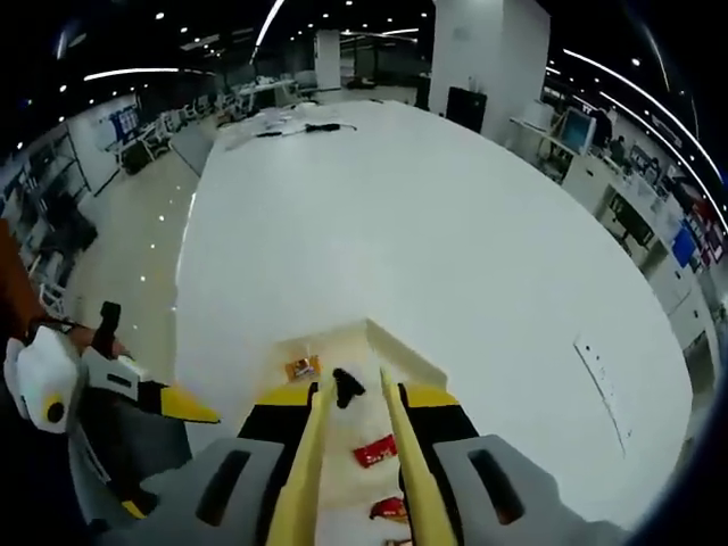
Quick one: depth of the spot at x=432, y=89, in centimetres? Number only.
224.3
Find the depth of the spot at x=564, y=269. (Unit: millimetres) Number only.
374
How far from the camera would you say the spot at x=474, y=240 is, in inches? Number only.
16.4
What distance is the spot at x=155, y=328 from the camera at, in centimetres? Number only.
121.5
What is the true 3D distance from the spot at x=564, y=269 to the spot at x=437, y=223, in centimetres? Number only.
30.7
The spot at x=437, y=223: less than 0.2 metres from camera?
No.
